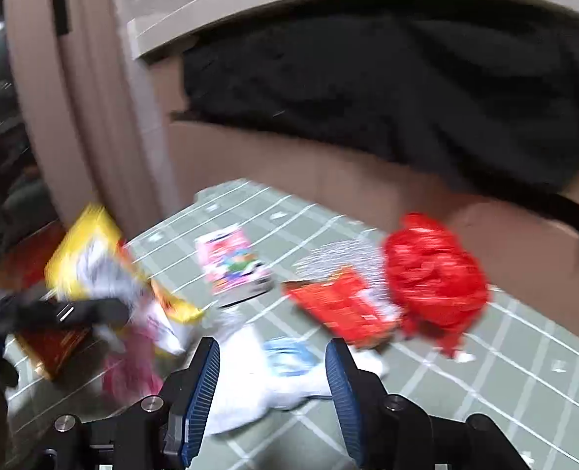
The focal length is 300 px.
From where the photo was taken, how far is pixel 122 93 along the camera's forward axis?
592 millimetres

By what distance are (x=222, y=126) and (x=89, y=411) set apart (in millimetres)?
487

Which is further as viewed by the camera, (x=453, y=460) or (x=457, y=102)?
(x=457, y=102)

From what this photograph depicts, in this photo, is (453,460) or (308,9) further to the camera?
(308,9)

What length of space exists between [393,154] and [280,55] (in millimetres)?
187

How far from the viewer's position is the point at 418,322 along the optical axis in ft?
0.811

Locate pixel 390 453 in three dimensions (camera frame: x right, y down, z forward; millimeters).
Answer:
(26, 52, 57)

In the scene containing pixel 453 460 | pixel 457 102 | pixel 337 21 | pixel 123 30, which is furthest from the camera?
pixel 123 30

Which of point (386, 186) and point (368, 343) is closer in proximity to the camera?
point (368, 343)

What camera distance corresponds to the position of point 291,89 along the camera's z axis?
345mm

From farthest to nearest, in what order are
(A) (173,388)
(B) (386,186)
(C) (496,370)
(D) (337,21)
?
(B) (386,186)
(D) (337,21)
(C) (496,370)
(A) (173,388)

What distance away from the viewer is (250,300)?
291 mm

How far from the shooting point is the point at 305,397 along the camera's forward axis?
199 mm

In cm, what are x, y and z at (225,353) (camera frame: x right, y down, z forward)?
(-4.4, 8.2, 19.5)

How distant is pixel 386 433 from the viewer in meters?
0.064

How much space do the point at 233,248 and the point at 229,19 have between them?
0.336 metres

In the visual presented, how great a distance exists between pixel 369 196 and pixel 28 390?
45.1 centimetres

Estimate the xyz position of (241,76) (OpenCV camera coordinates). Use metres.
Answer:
(-0.068, -0.236, 0.402)

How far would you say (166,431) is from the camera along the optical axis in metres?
0.063

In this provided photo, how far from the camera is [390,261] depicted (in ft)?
0.774

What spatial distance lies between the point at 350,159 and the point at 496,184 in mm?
178

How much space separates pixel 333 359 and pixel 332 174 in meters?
0.314

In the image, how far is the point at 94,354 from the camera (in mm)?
236
